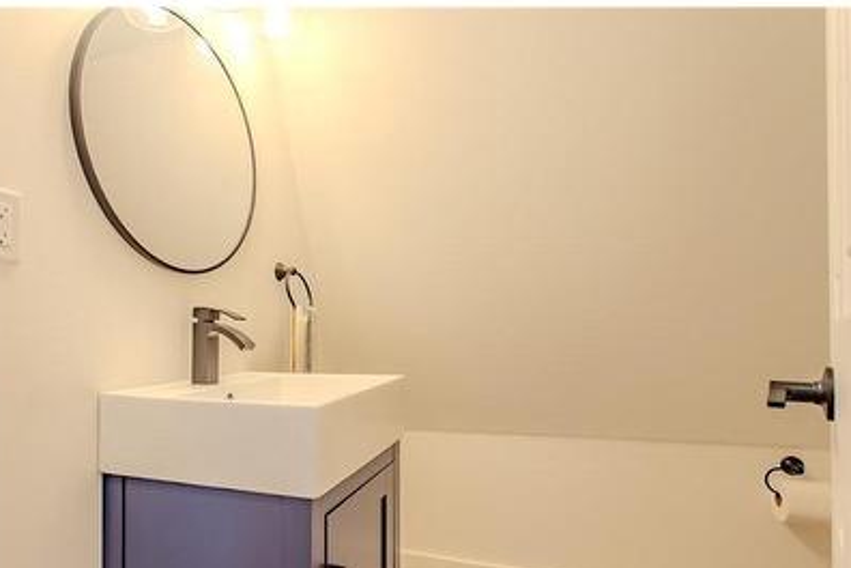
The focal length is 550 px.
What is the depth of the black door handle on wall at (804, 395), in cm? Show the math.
Opposite edges: (767, 394), (835, 393)
Actual span ~ 9.2 cm
Span in the image = sqrt((835 - 767)**2 + (394 - 393)**2) = 68 px
Depth = focal length * actual span / span in the image = 550 * 9.2 / 68 = 74.4 cm
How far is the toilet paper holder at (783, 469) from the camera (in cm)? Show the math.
Opposite edges: (803, 461), (773, 500)
Actual span ~ 16.9 cm
Span in the image = sqrt((803 - 773)**2 + (500 - 461)**2) = 49 px
Depth = focal length * actual span / span in the image = 550 * 16.9 / 49 = 189.7 cm
